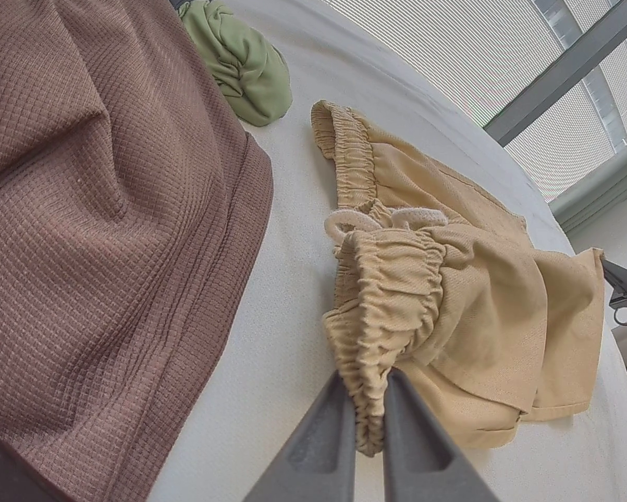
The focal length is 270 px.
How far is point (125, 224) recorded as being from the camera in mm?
89

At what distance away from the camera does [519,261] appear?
0.337 ft

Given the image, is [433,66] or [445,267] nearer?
[445,267]

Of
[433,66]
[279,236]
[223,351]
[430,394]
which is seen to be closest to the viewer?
[430,394]

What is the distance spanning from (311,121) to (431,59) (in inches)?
46.58

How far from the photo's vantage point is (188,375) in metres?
0.096

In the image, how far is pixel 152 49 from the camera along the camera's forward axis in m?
0.121

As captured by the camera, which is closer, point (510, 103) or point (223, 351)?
point (223, 351)

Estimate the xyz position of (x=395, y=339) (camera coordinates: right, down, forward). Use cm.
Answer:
(2.2, 2.5, 7.1)

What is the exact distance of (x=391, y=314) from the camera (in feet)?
0.234

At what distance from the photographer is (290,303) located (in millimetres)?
143

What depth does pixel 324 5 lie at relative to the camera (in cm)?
64.1

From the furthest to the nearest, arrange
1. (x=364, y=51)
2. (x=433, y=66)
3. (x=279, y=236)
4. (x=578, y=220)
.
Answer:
(x=578, y=220), (x=433, y=66), (x=364, y=51), (x=279, y=236)

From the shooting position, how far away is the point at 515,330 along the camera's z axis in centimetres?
11.6

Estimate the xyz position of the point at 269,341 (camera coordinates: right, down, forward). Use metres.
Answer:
(-0.022, 0.043, 0.127)

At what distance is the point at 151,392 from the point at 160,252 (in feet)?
0.160

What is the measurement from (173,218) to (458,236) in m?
0.108

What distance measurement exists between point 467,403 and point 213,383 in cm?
10.9

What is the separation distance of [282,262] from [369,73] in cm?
43.0

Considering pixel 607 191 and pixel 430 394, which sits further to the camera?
pixel 607 191

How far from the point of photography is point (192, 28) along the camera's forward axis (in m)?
0.160

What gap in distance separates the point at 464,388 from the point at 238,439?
9.7 centimetres

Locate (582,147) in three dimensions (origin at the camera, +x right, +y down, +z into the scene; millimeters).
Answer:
(1580, -599, 1038)
